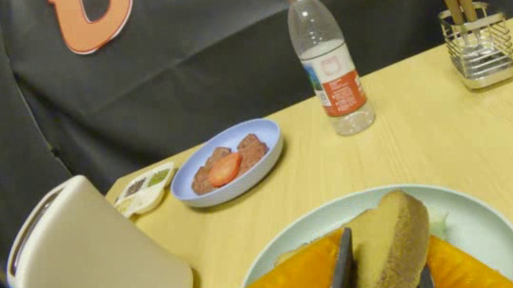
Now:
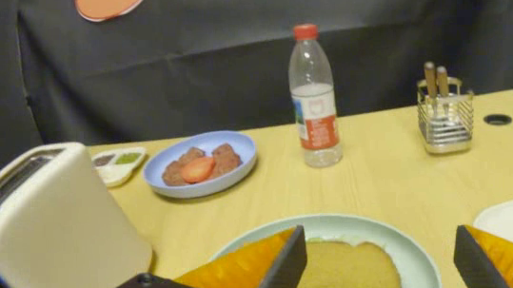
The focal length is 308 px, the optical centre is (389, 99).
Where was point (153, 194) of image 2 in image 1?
[186, 208]
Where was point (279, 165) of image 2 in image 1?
[309, 143]
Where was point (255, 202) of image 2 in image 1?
[291, 190]
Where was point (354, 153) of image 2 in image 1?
[388, 109]
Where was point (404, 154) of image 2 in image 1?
[443, 97]
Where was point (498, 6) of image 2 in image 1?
out of view
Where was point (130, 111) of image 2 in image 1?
[152, 130]
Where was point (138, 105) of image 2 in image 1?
[157, 118]
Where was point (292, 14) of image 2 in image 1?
out of view
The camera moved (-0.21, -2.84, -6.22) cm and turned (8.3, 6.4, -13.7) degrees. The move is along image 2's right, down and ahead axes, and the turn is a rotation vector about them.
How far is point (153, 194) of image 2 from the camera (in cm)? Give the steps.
Match in image 1: (186, 208)
Lens distortion: too large to triangulate
Depth by eye ≈ 36.3 cm
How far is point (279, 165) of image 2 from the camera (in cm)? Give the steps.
Match in image 1: (309, 143)
Lens distortion: too large to triangulate
Depth by eye ≈ 48.1 cm
